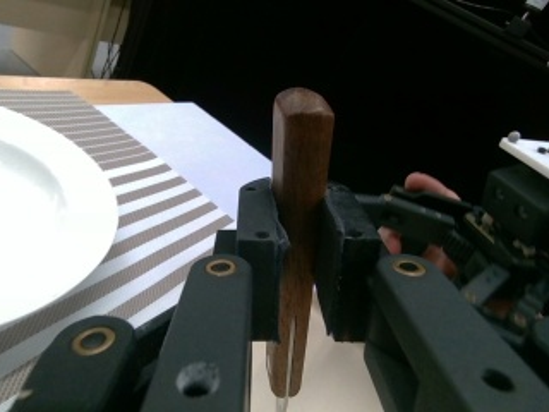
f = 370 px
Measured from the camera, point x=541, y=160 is 205 mm away.
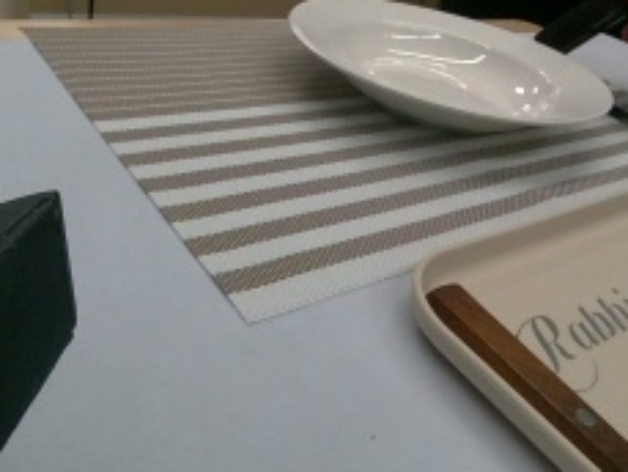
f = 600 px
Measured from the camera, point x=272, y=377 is 184 mm away.
